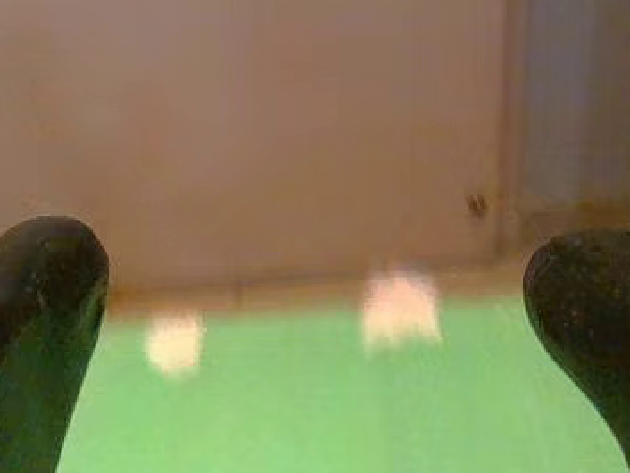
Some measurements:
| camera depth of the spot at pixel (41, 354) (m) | 0.08 |
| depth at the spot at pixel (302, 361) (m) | 0.39 |
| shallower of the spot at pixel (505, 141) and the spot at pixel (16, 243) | spot at pixel (16, 243) |
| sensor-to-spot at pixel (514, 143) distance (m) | 1.08 |
